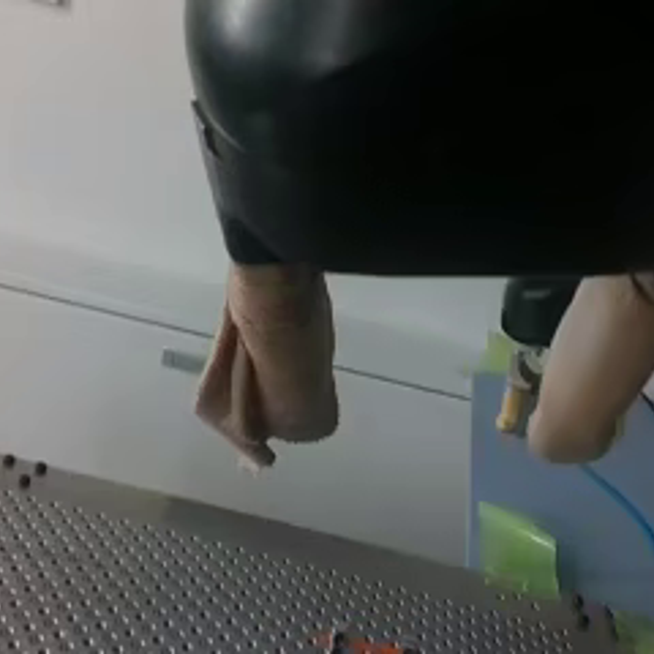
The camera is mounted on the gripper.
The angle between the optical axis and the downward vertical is 73°.
